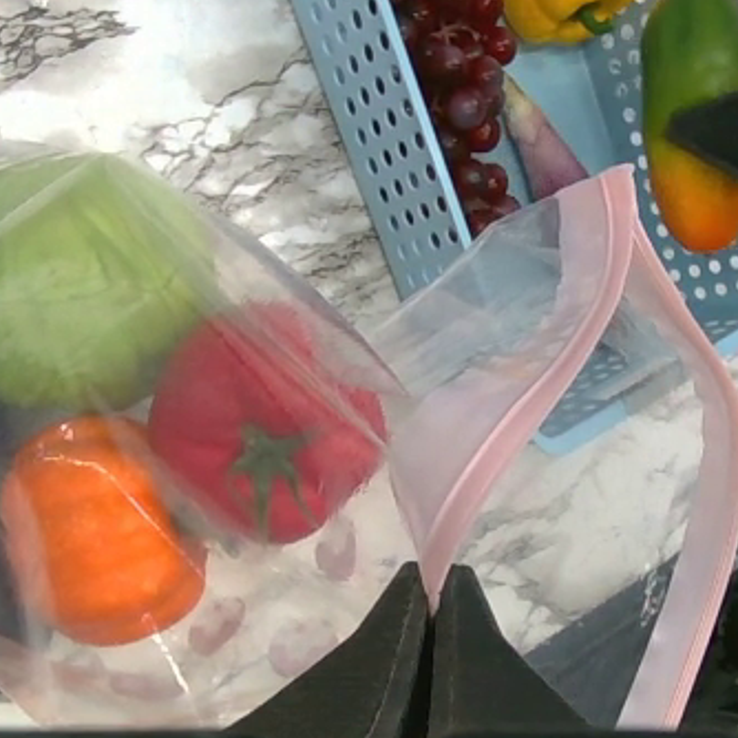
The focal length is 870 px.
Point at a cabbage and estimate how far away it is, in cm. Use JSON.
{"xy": [65, 264], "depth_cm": 27.5}
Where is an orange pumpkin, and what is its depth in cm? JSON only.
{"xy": [100, 560], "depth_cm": 28.1}
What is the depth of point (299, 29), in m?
0.43
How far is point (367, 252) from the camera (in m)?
0.46
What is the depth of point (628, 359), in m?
0.49
